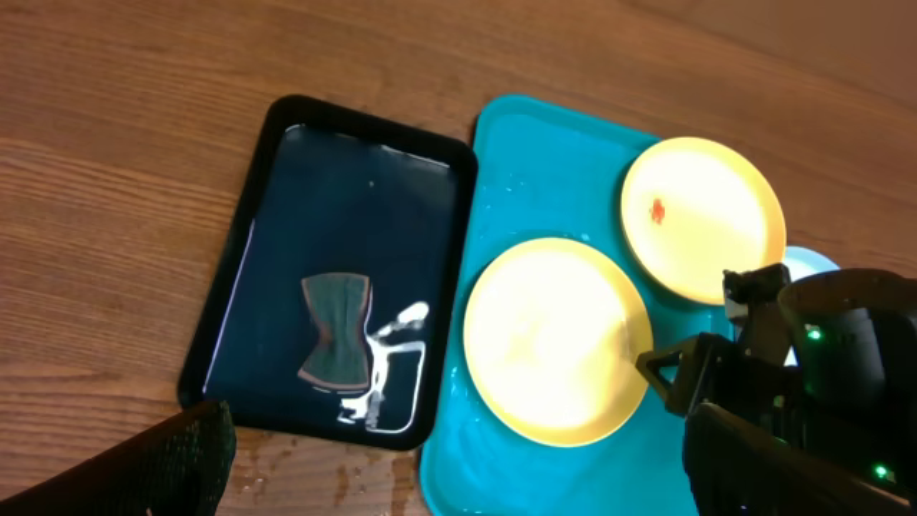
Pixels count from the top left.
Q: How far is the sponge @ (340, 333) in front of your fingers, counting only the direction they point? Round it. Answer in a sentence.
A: The gripper's remaining advance to be level with the sponge @ (340, 333) is 0.24 m.
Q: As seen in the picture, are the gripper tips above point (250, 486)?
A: Yes.
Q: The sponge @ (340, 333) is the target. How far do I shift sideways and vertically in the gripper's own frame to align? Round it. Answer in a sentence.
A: To line the gripper up with the sponge @ (340, 333) in its own frame, it should move 0.10 m left and 0.15 m down.
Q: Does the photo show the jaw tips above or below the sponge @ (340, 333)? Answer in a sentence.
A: In the photo, the jaw tips are below the sponge @ (340, 333).
